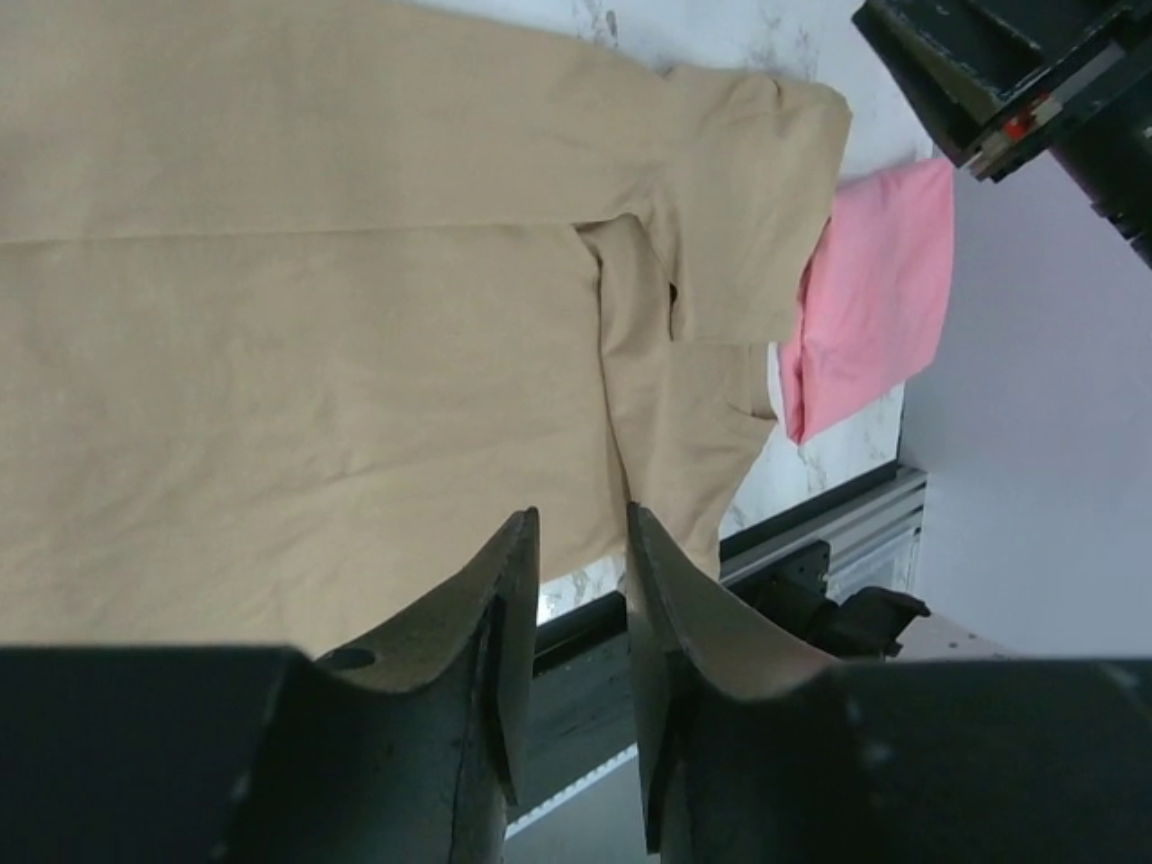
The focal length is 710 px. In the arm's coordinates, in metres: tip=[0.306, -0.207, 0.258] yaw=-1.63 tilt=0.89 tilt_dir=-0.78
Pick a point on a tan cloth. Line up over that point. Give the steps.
Tan cloth: pixel (310, 305)
Spot straight below the gripper: (257, 373)
Gap right in the image ≈ 0.028 m
Gap up in the image ≈ 0.031 m
Image right, in the arm's axes = (cos(yaw), sin(yaw)) = (cos(-1.63), sin(-1.63)) = (-0.059, -0.998)
Image up, in the arm's axes = (-sin(yaw), cos(yaw)) = (0.998, -0.059)
Move = gap right × image right + gap up × image up = 0.028 × (-0.059, -0.998) + 0.031 × (0.998, -0.059) = (0.029, -0.030) m
New position = tip + move = (0.306, -0.207) + (0.029, -0.030) = (0.335, -0.237) m
Length of the move = √(0.029² + (-0.030)²) = 0.042 m
Lined up already (within 0.02 m)? 0.042 ≥ 0.02, so no
